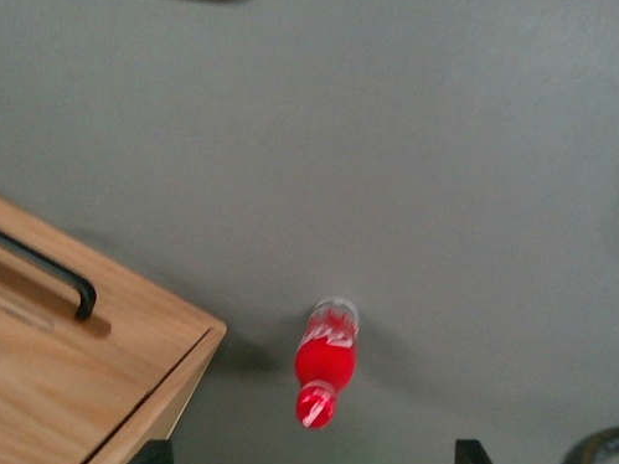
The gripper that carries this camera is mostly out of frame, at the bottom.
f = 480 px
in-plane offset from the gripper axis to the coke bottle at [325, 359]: left by 2 mm and down by 38 mm
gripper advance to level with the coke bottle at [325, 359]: 236 mm
